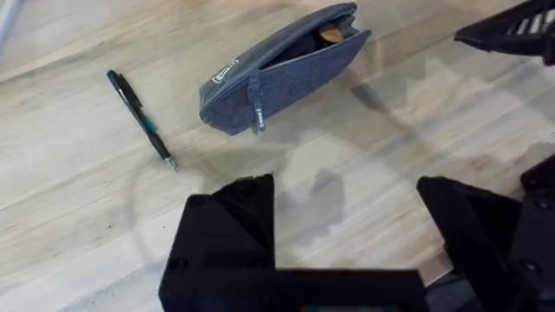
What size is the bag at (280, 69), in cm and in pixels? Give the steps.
Actual size ~ 23.7 cm
Endpoints: (208, 124), (352, 16)
Size in pixels = sqrt((352 - 208)**2 + (124 - 16)**2) = 180 px
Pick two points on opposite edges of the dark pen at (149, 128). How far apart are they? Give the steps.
Actual size ~ 14.4 cm
Endpoints: (111, 70), (176, 169)
Size in pixels = sqrt((176 - 111)**2 + (169 - 70)**2) = 118 px
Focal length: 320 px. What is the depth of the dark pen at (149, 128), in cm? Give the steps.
Depth = focal length * actual size / size in pixels = 320 * 14.4 / 118 = 39.1 cm
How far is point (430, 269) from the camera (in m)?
0.464
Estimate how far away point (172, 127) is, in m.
0.409
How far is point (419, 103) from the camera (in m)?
0.475
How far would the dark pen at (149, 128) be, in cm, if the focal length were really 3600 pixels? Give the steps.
Depth = focal length * actual size / size in pixels = 3600 * 14.4 / 118 = 439.3 cm
